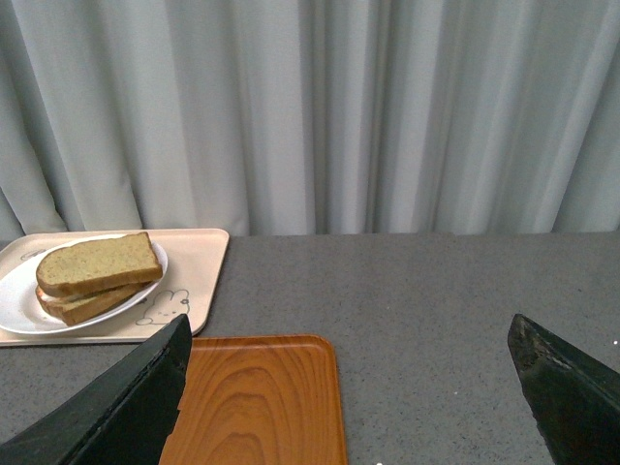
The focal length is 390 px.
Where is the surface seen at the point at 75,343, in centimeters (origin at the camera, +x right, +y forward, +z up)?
(-29.8, 48.3, -13.4)

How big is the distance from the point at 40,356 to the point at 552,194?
2.710 feet

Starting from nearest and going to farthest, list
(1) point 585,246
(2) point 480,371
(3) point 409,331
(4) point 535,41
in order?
(2) point 480,371 → (3) point 409,331 → (4) point 535,41 → (1) point 585,246

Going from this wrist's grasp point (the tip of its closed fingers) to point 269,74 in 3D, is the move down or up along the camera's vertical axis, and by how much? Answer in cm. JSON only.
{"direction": "up", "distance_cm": 26.6}

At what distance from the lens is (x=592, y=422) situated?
0.242 ft

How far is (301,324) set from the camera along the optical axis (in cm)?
50.8

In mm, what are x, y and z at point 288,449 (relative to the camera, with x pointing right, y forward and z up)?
(-21, 357, -198)

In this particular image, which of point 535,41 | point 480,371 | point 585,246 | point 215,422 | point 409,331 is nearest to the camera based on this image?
point 215,422

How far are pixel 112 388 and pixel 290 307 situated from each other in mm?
473

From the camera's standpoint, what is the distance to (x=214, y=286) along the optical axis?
0.570m

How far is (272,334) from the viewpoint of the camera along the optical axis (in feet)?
1.607

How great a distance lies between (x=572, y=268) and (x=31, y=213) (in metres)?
0.902

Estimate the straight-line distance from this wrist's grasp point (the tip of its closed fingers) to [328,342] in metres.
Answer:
0.381

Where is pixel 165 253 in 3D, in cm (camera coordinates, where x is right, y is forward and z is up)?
(-23.2, 61.5, -2.6)

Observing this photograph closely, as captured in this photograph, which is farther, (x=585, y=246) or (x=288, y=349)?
(x=585, y=246)

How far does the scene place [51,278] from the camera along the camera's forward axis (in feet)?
1.536

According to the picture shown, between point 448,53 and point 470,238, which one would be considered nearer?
point 448,53

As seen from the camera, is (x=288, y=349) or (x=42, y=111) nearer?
(x=288, y=349)

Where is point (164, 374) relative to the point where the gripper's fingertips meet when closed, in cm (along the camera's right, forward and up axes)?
(-4.0, -1.7, -0.7)

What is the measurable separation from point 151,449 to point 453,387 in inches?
15.97

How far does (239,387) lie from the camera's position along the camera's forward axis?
41.9 cm

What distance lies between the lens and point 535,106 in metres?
0.631

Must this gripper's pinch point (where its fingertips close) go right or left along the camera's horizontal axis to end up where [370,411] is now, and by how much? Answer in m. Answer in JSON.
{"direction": "right", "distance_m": 0.054}

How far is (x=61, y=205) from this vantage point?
0.680 metres

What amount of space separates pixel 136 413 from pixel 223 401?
0.364 metres

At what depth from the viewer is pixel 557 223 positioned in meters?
0.745

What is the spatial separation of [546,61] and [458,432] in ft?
1.846
